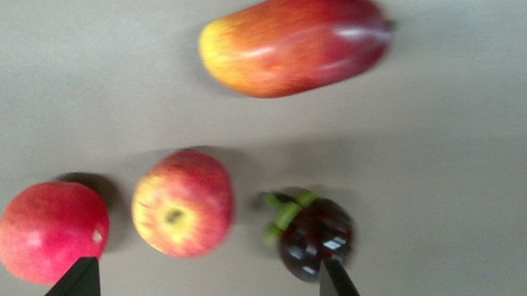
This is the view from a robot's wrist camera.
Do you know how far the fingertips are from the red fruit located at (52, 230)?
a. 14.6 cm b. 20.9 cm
a. 14.6 cm
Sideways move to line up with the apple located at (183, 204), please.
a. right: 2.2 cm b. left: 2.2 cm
b. left: 2.2 cm
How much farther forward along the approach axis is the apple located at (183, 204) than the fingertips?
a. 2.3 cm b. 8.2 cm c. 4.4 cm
b. 8.2 cm
